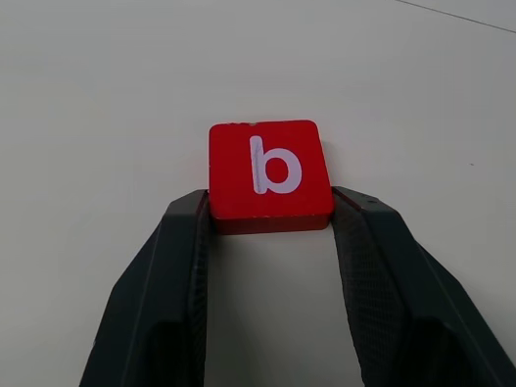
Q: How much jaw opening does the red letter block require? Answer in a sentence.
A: The real-world width of the red letter block is close to 30 mm.
